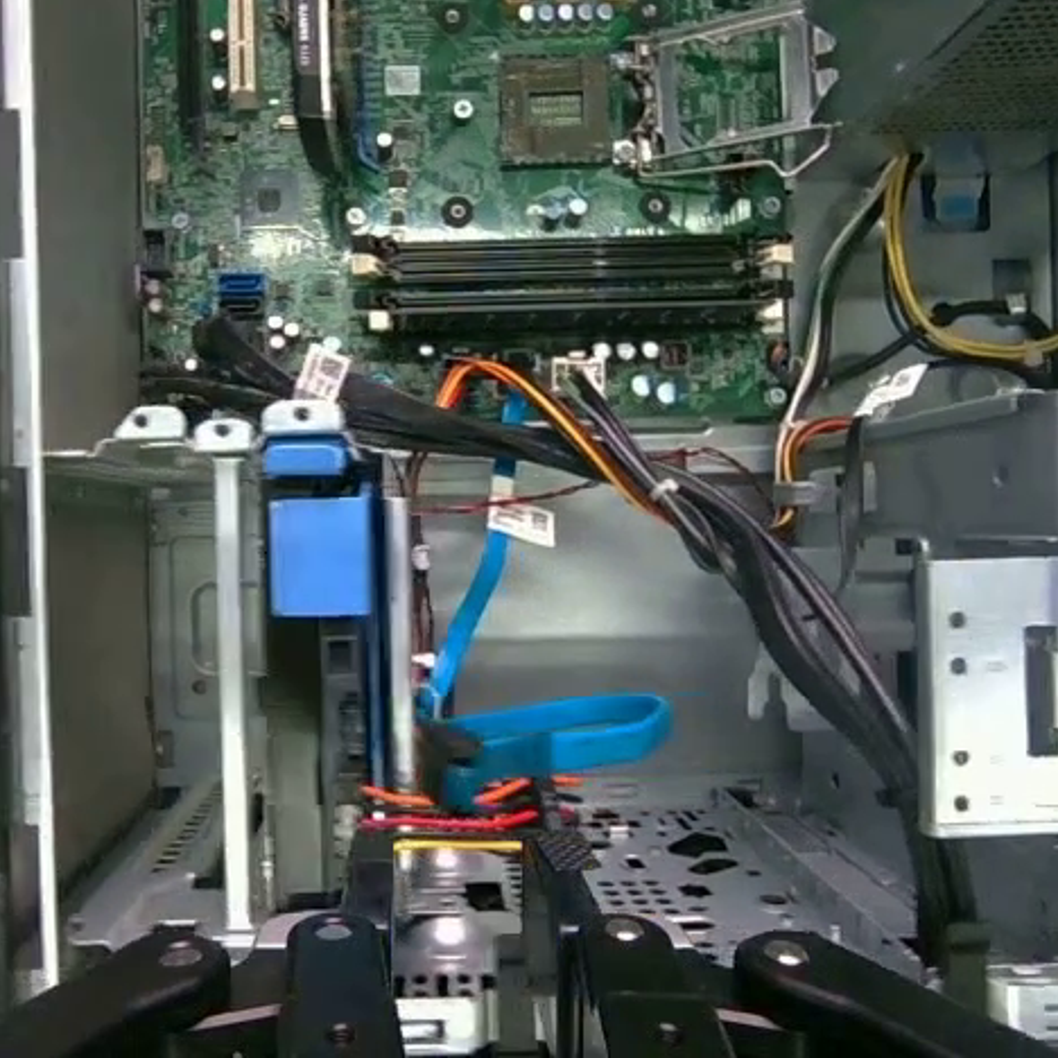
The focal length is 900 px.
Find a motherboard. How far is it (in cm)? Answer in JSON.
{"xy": [414, 170], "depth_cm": 34.1}
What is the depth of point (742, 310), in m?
0.319
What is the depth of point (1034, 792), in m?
0.194
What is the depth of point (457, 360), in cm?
31.5
